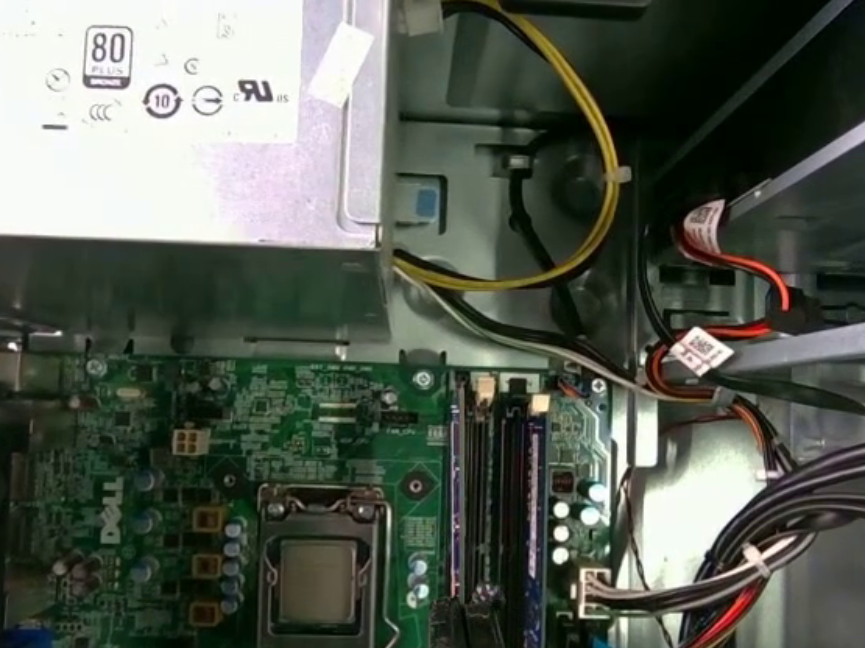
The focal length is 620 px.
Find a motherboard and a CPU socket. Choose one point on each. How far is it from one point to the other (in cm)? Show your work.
Motherboard: pixel (242, 525), depth ≈ 24.3 cm
CPU socket: pixel (324, 533), depth ≈ 24.4 cm
Gap in the image plane ≈ 3.3 cm
Depth gap = 24.4 - 24.3 = 0.1 cm
Straight-line distance = √(gap in the image plane² + depth gap²) = √(3.3² + 0.1²) = 3.3 cm
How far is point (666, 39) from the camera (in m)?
0.201
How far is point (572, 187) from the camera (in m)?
0.272
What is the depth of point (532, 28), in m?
0.184
